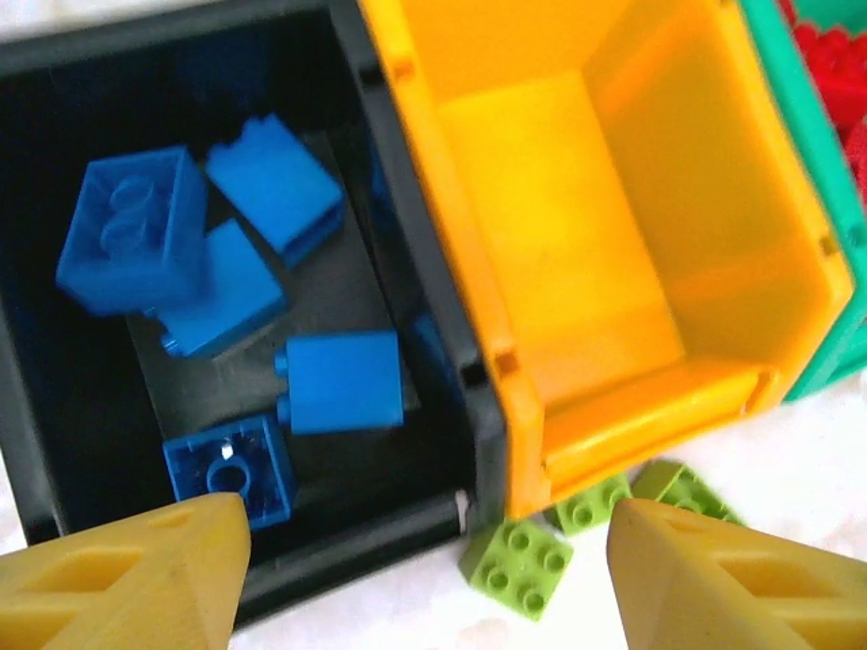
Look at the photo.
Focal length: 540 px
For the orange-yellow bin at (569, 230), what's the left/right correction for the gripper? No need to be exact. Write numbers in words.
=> right by six centimetres
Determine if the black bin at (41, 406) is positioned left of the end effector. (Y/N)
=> Y
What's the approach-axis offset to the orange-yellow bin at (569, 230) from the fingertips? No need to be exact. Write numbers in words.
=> sixteen centimetres
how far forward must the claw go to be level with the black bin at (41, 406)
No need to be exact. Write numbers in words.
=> four centimetres
